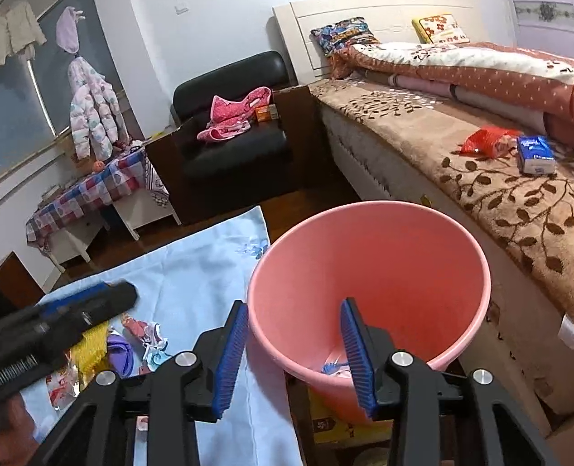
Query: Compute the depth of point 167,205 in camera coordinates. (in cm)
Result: 155.2 cm.
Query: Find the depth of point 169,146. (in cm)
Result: 132.0 cm.
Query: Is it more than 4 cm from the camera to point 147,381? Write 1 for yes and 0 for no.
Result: 1
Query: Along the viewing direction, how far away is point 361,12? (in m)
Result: 1.430 m.
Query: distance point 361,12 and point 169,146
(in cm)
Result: 155.2 cm.
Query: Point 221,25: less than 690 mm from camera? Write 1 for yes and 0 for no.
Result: 0
